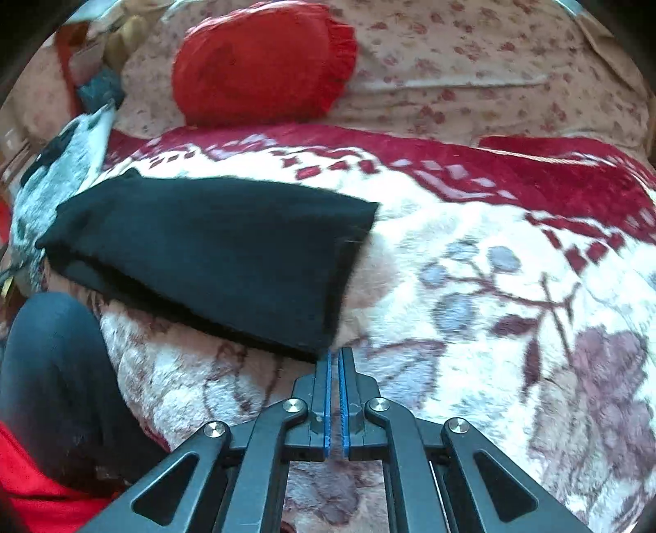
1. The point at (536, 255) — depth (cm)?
Maybe 14.4 cm.
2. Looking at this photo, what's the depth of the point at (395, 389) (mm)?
125 mm.
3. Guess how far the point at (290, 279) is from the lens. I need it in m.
0.128 m.
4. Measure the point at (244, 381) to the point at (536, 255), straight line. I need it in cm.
22.1 cm or so.
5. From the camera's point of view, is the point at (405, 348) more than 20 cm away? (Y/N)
N
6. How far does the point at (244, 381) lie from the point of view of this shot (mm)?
Looks like 133 mm.
